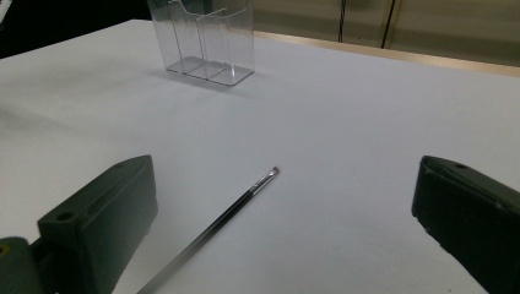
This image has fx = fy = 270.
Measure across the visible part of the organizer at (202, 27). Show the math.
True size ≈ 13.3 cm
Edge pixels: (158, 42), (253, 42)
Apparent size = 253 − 158 = 95 px
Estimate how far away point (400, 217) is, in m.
0.183
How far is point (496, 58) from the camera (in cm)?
118.9
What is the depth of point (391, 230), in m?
0.175
